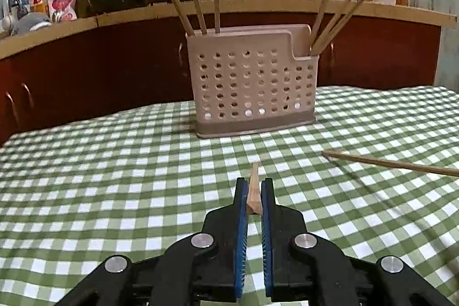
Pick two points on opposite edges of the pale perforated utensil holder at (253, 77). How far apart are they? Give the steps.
Physical size ≈ 17.8 cm
Edges: (192, 85), (316, 72)
Size in pixels = √((316 - 192)² + (85 - 72)²) = 125 px
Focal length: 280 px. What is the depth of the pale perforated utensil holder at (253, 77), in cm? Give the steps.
Distance from the camera = focal length · physical size / size in pixels = 280 · 17.8 / 125 = 39.9 cm
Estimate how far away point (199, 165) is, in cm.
33.1
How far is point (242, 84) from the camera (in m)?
0.37
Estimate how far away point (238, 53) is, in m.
0.35
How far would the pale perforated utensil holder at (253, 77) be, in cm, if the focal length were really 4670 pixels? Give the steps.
Distance from the camera = focal length · physical size / size in pixels = 4670 · 17.8 / 125 = 665.0 cm
